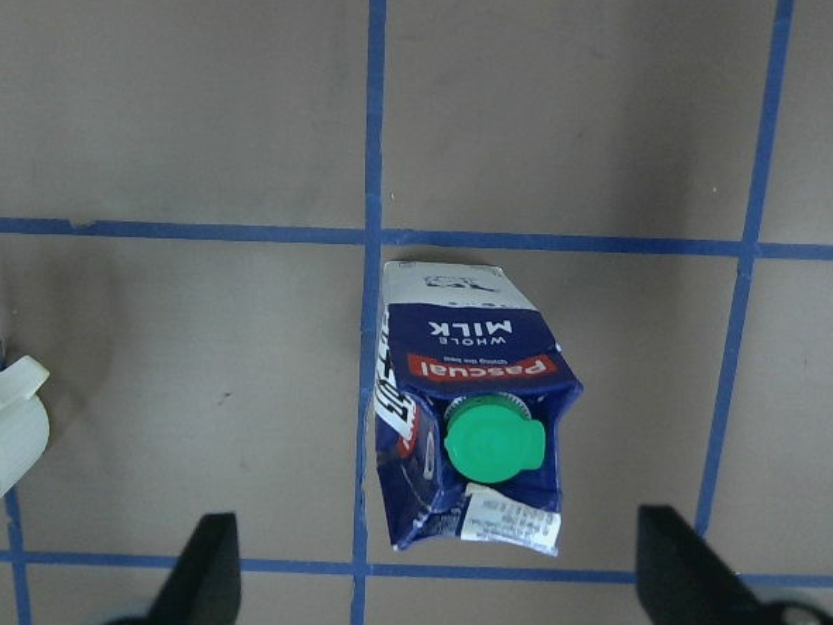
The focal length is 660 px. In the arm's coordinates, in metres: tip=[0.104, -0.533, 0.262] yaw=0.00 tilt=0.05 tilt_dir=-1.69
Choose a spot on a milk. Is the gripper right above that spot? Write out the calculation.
Milk: at (474, 414)
Going straight down, the gripper lands at: (419, 411)
Offset right in the picture ~ 0.019 m
Offset up in the picture ~ 0.000 m
Picture right, in the arm's axes = (cos(yaw), sin(yaw)) = (cos(0.00), sin(0.00)) = (1.000, 0.000)
Picture up, in the arm's axes = (-sin(yaw), cos(yaw)) = (0.000, 1.000)
Move = offset right * picture right + offset up * picture up = 0.019 * (1.000, 0.000) + 0.000 * (0.000, 1.000) = (0.019, 0.000) m
New position = tip + move = (0.104, -0.533) + (0.019, 0.000) = (0.123, -0.533) m
Distance to move = sqrt(0.019**2 + 0.000**2) = 0.019 m
Lined up (within 0.02 m)? 0.019 < 0.02, so yes
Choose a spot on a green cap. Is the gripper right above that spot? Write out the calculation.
Green cap: at (494, 445)
Going straight down, the gripper lands at: (419, 411)
Offset right in the picture ~ 0.026 m
Offset up in the picture ~ -0.012 m
Picture right, in the arm's axes = (cos(yaw), sin(yaw)) = (cos(0.00), sin(0.00)) = (1.000, 0.000)
Picture up, in the arm's axes = (-sin(yaw), cos(yaw)) = (0.000, 1.000)
Move = offset right * picture right + offset up * picture up = 0.026 * (1.000, 0.000) + (-0.012) * (0.000, 1.000) = (0.026, -0.012) m
New position = tip + move = (0.104, -0.533) + (0.026, -0.012) = (0.130, -0.545) m
Distance to move = sqrt(0.026**2 + (-0.012)**2) = 0.029 m
Lined up (within 0.02 m)? 0.029 >= 0.02, so no
